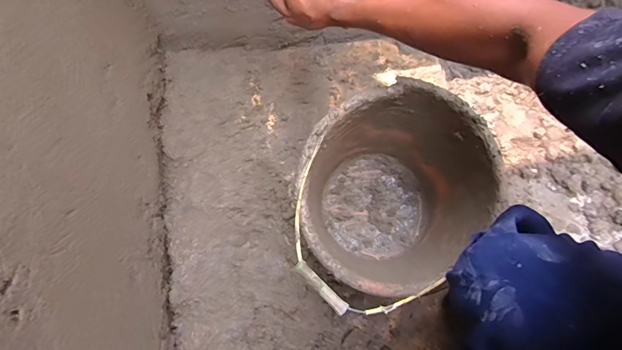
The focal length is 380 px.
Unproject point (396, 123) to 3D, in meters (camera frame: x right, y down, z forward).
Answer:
(0.136, -0.082, 0.613)

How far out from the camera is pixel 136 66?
598 millimetres

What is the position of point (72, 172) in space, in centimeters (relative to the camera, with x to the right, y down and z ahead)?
(-24.9, -0.3, 40.1)

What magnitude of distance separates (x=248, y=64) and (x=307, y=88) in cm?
12.6

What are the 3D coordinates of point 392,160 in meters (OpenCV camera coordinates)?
(0.147, -0.027, 0.692)

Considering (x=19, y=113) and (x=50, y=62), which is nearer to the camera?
(x=19, y=113)

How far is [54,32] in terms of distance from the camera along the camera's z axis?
404 mm

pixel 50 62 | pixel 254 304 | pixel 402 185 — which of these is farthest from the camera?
pixel 402 185

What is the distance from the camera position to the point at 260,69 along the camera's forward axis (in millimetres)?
754

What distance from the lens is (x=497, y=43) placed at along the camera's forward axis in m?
0.368

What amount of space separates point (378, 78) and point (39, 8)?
0.550 meters

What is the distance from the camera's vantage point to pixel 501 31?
1.177 ft

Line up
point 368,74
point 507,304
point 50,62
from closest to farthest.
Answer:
point 507,304 → point 50,62 → point 368,74

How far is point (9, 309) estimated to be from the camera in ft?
0.963

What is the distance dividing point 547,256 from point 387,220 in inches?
14.73

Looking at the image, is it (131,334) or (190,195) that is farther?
(190,195)

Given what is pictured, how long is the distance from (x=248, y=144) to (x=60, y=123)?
345 mm

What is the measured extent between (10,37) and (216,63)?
42.1 cm

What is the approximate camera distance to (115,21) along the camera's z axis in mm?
551

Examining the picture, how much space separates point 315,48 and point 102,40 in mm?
396

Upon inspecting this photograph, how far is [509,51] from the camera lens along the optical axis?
1.190ft

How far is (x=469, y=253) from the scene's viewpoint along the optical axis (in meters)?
0.344

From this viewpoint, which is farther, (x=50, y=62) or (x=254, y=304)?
(x=254, y=304)
